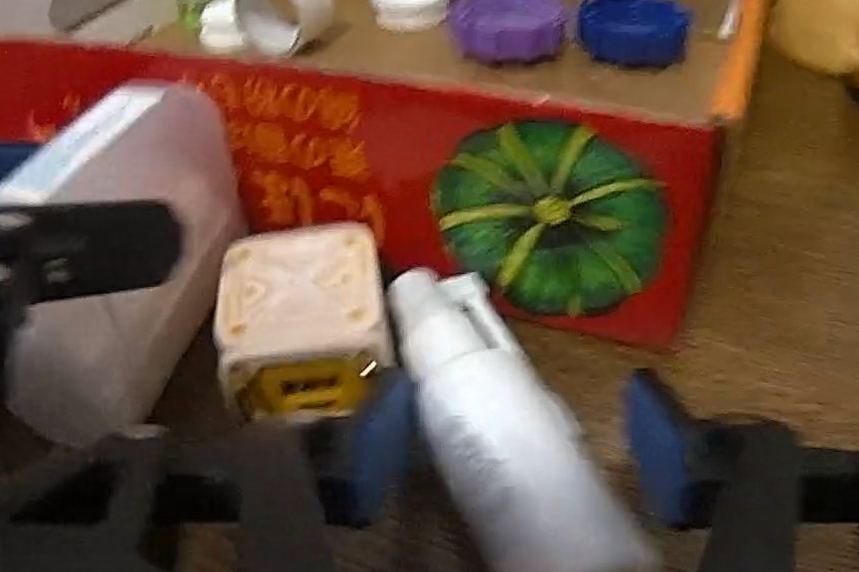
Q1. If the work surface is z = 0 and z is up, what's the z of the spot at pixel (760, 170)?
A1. 0.0 cm.

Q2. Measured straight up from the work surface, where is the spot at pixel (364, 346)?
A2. 3.1 cm.

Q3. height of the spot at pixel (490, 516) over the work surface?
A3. 2.3 cm.

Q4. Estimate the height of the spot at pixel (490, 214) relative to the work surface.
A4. 3.7 cm.

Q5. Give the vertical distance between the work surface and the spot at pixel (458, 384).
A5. 2.8 cm.

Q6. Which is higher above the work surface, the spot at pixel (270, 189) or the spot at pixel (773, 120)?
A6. The spot at pixel (270, 189).

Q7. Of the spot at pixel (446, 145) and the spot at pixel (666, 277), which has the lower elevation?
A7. The spot at pixel (666, 277).

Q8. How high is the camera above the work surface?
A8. 14.9 cm.

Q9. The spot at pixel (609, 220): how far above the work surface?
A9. 4.2 cm.

